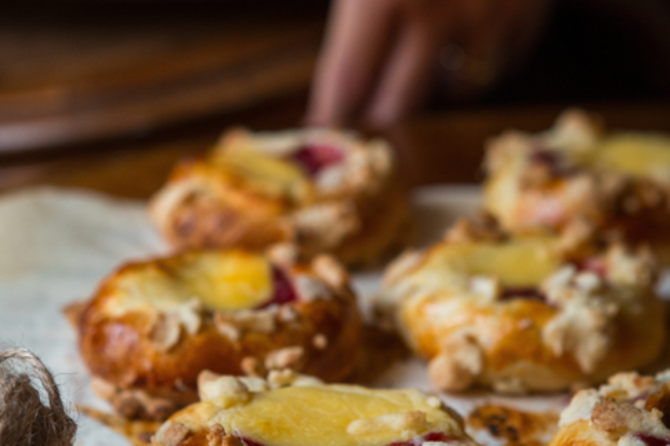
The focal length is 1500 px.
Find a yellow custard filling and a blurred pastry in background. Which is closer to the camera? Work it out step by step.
Yellow custard filling: pixel (336, 419), depth ≈ 37.1 cm
Blurred pastry in background: pixel (525, 309), depth ≈ 42.7 cm
Comparison: 37.1 < 42.7
Closer to the camera: yellow custard filling
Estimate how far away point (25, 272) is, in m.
0.48
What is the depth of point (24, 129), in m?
0.59
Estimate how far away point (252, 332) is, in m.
0.41
